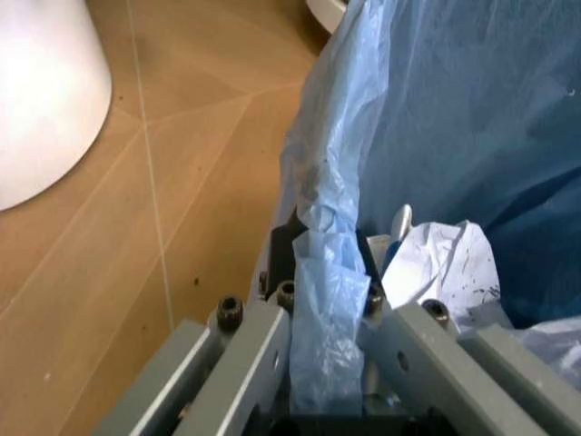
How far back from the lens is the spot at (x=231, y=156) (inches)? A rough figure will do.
20
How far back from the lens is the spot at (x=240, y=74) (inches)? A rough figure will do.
23
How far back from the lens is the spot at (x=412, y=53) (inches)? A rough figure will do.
6
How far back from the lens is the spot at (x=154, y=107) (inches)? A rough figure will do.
21
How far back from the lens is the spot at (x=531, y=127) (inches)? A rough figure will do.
7
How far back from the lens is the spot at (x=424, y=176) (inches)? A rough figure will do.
8
